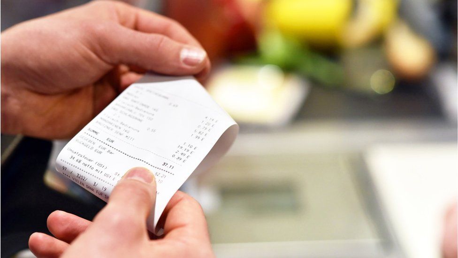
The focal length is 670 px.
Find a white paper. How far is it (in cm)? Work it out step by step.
Pixel: (150, 138)
Endpoints: (57, 170), (225, 113)
Apparent size = sqrt((225 - 57)^2 + (170 - 113)^2) = 177 px
Actual size ≈ 9.5 cm
Depth = focal length * actual size / apparent size = 670 * 9.5 / 177 = 36.0 cm
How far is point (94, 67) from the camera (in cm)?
44.2
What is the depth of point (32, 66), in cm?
44.6
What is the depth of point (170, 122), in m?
0.372
